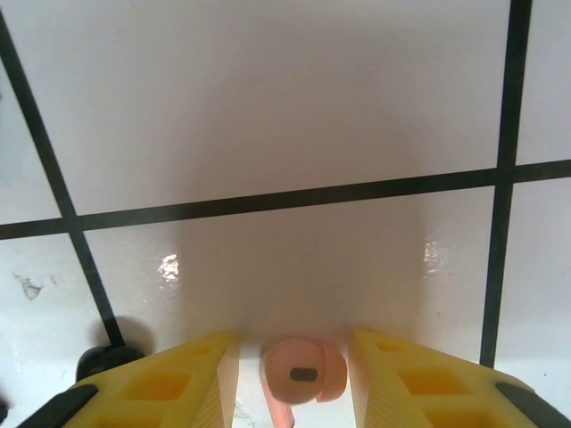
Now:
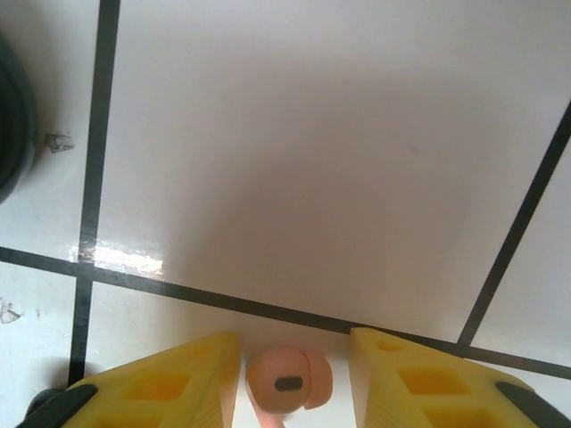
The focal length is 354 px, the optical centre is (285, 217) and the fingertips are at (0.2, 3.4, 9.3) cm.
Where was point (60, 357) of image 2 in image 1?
[91, 317]
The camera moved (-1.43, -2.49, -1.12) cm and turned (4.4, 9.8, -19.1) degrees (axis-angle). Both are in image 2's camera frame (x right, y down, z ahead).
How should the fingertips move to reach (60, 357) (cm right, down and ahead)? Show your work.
Match in image 1: (91, 317)
Lens distortion: small
Corrected for the turn = (91, 317) rotated by (-4.4, -9.8, 19.1) degrees = (-33, 270)
Disparity in x = -33 - 60 = -93 px
Pixels from centre = -33 - 285 = -318 px
Depth = (focal length × move right - pixels from centre × move ahead) / disparity = (354 × (-1.43) - (-318) × (-1.12)) / (-93) = (-506.22 - 356.16) / (-93) = -862.38 / (-93) = 9.3 cm
Right of the camera = (x - centre x) × depth / focal length = (60 - 285) × 9.3 / 354 = -5.9 cm
Down from the camera = (y - centre y) × depth / focal length = (357 - 217) × 9.3 / 354 = 3.7 cm
From the fingertips = (right, down, depth) - fingertips = (-5.9, 3.7, 9.3) - (0.2, 3.4, 9.3) = (-6.1, 0.3, 0.0) cm
Between the fingers? no
